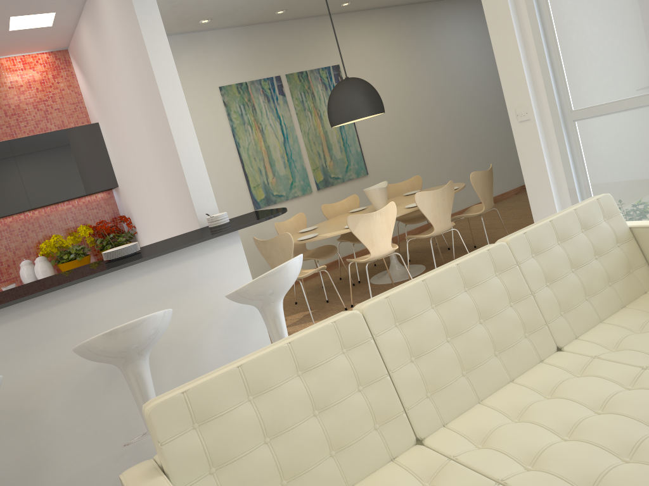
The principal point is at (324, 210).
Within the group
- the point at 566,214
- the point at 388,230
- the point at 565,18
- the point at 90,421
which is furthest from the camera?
the point at 388,230

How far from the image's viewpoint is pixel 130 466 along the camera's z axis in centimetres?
290

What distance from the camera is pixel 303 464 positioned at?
5.69 feet

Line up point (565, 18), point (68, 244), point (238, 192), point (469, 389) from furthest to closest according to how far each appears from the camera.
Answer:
point (238, 192) → point (68, 244) → point (565, 18) → point (469, 389)

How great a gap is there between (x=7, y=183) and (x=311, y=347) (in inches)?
171

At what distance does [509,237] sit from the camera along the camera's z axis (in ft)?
7.91

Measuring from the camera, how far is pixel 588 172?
4.53 meters

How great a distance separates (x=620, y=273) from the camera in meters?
2.61

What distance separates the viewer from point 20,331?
2.68 meters

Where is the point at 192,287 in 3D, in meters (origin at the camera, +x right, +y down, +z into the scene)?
(-0.73, 0.43, 3.11)

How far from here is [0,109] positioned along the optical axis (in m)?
5.40

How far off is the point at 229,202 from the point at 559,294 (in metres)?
4.66

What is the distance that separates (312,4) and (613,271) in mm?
5125

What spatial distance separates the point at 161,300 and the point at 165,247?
0.29 m

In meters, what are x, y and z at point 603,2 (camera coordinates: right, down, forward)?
(2.02, -1.50, 4.05)

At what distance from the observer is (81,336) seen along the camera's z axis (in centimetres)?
282

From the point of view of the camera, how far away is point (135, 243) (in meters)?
3.28

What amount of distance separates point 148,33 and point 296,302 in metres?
3.27

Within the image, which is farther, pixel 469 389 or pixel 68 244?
pixel 68 244

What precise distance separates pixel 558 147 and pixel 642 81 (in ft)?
2.69

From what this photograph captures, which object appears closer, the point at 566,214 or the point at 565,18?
the point at 566,214

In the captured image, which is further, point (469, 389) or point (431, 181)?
point (431, 181)

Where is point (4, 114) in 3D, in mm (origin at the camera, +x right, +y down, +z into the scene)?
(-3088, -926, 5419)
